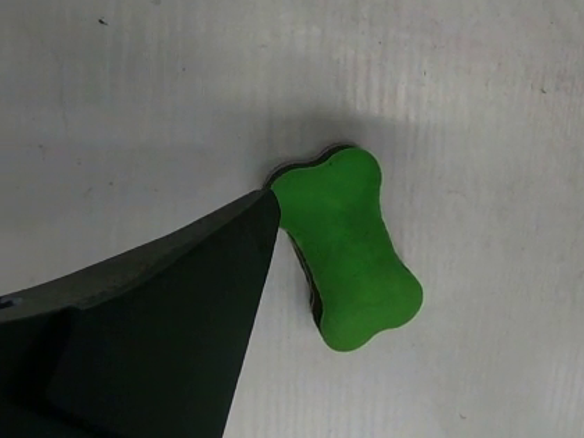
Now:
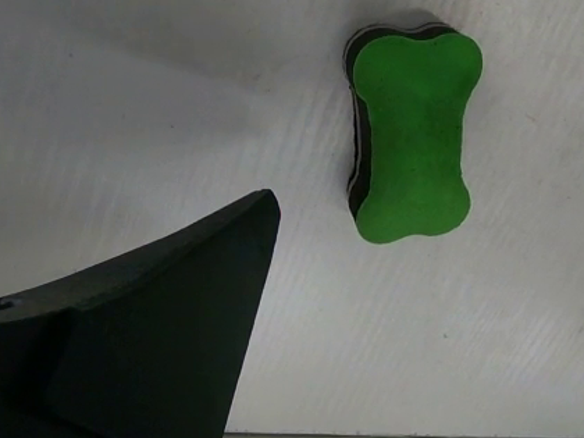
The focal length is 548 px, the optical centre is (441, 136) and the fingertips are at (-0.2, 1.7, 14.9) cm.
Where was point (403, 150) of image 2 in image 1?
[339, 261]
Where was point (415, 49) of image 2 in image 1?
[314, 174]
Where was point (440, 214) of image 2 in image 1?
[397, 305]
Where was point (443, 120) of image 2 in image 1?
[364, 223]
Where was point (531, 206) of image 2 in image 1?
[491, 267]
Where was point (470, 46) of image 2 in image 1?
[362, 154]
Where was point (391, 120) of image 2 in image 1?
[317, 239]
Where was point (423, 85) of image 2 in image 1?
[333, 200]
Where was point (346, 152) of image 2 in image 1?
[299, 277]
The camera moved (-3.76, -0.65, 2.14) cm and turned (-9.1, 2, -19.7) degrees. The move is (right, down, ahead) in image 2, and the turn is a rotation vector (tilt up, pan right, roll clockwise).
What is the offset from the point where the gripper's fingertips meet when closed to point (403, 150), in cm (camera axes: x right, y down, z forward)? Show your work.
Match in image 1: (339, 261)
Lens distortion: small
Without the rotation = (339, 261) rotated by (9.1, -2, 19.7) degrees = (300, 130)
Parallax in x = 300 - 403 = -103 px
Pixels from centre = 300 - 441 = -141 px
Depth = (focal length * move right - pixels from centre * move ahead) / parallax = (548 * (-3.76) - (-141) * 2.14) / (-103) = (-2060.48 - (-301.74)) / (-103) = -1758.74 / (-103) = 17.1 cm
Right of the camera = (x - centre x) * depth / focal length = (403 - 441) * 17.1 / 548 = -1.2 cm
Down from the camera = (y - centre y) * depth / focal length = (150 - 136) * 17.1 / 548 = 0.4 cm
From the fingertips = (right, down, depth) - fingertips = (-1.2, 0.4, 17.1) - (-0.2, 1.7, 14.9) = (-1.0, -1.3, 2.2) cm
Between the fingers? no
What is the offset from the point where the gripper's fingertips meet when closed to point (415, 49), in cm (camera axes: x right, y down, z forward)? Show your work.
Match in image 1: (314, 174)
Lens distortion: small
Without the rotation = (314, 174) rotated by (9.1, -2, 19.7) degrees = (302, 39)
Parallax in x = 302 - 415 = -113 px
Pixels from centre = 302 - 441 = -139 px
Depth = (focal length * move right - pixels from centre * move ahead) / parallax = (548 * (-3.76) - (-139) * 2.14) / (-113) = (-2060.48 - (-297.46)) / (-113) = -1763.02 / (-113) = 15.6 cm
Right of the camera = (x - centre x) * depth / focal length = (415 - 441) * 15.6 / 548 = -0.7 cm
Down from the camera = (y - centre y) * depth / focal length = (49 - 136) * 15.6 / 548 = -2.5 cm
From the fingertips = (right, down, depth) - fingertips = (-0.7, -2.5, 15.6) - (-0.2, 1.7, 14.9) = (-0.5, -4.2, 0.7) cm
Between the fingers? no
